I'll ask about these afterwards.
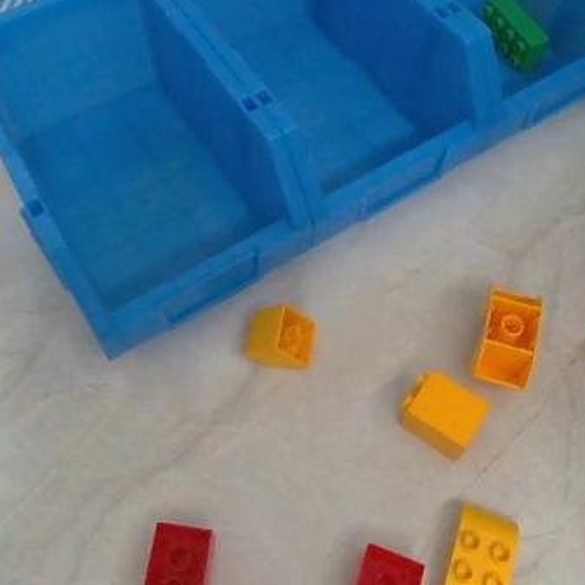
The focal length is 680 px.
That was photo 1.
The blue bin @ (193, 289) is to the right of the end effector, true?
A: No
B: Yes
A: No
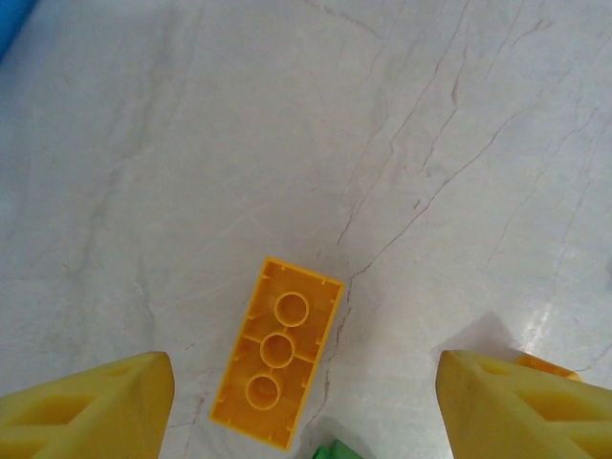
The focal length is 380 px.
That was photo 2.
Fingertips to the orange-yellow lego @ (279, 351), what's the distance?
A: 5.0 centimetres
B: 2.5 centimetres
A: 5.0 centimetres
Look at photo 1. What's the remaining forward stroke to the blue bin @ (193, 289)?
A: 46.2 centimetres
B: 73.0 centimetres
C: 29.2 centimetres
C: 29.2 centimetres
